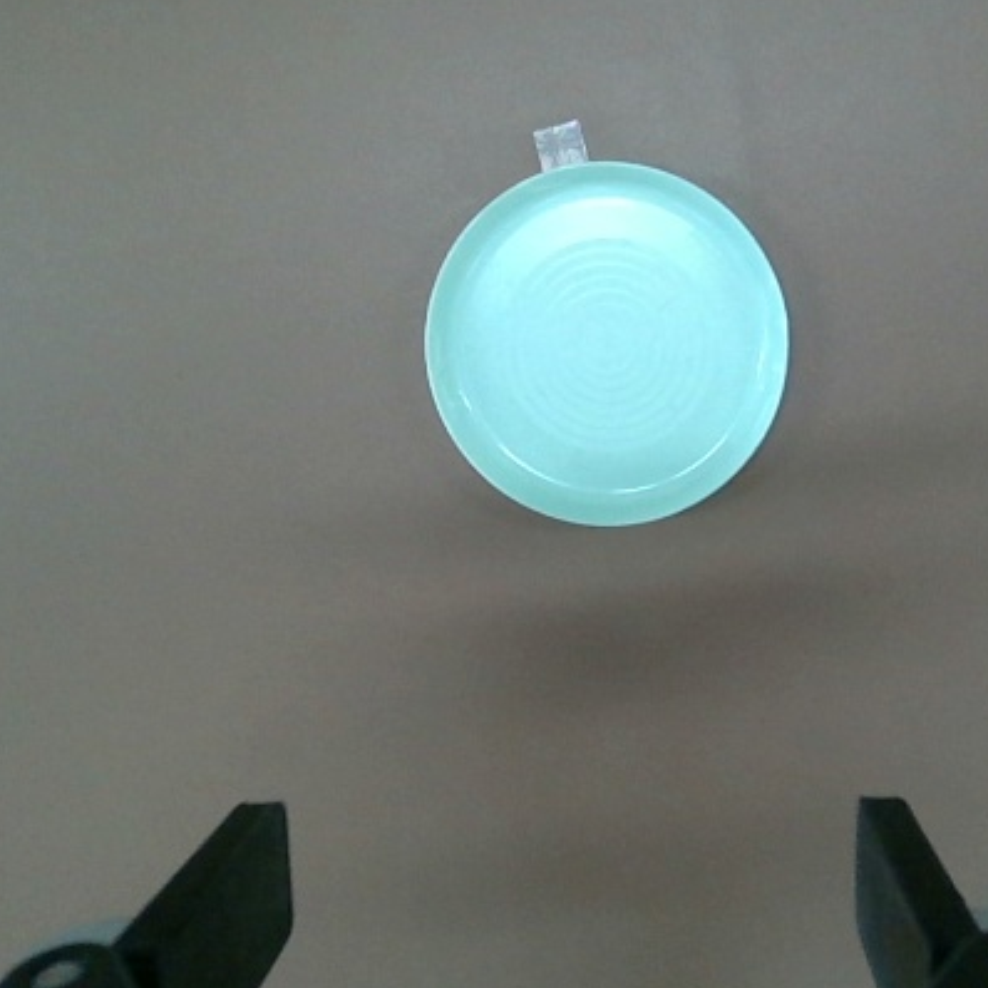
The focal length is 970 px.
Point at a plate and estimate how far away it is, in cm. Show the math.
Location: (606, 311)
Edges: (425, 343), (788, 343)
Apparent span = 788 - 425 = 363 px
Physical span ≈ 18.5 cm
Distance from the camera = focal length · physical span / apparent span = 970 · 18.5 / 363 = 49.4 cm
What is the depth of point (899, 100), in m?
0.48
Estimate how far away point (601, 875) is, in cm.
55.4
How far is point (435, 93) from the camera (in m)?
0.48
